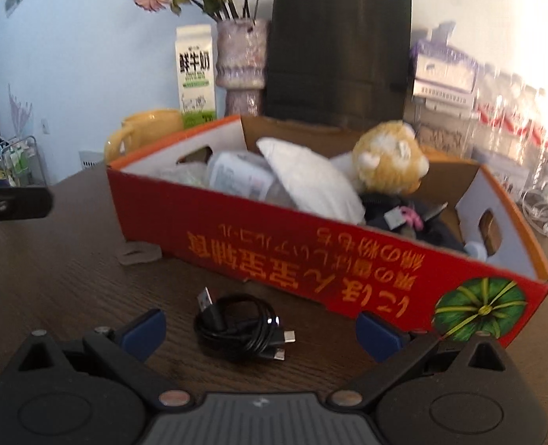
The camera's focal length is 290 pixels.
The image puts the dark tabletop at (43, 274) at a depth of 0.200 m.
The depth of the red cardboard box at (299, 262) is 0.172 m.
The range from the camera to the plush toy at (388, 162) is 0.201 m.
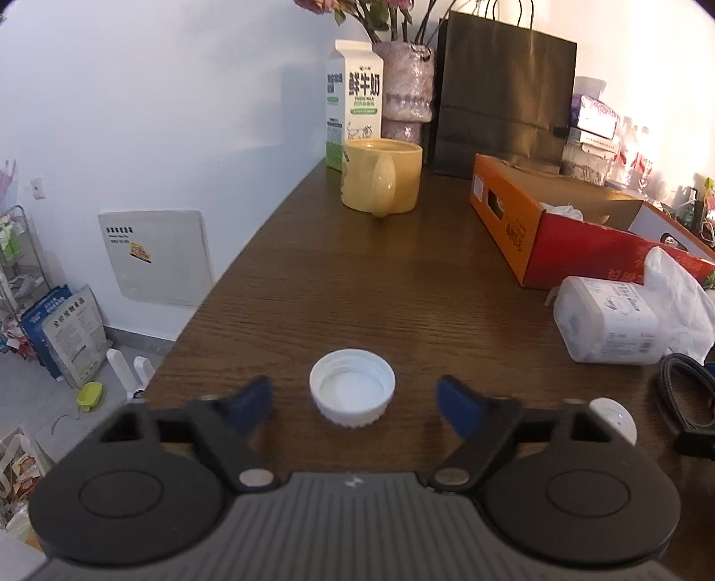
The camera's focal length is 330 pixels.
The image puts the milk carton at (353, 101) at a depth of 0.464 m.
The depth of the orange box at (505, 215) is 0.302 m.
The range from the camera to point (109, 178) is 0.757 m.
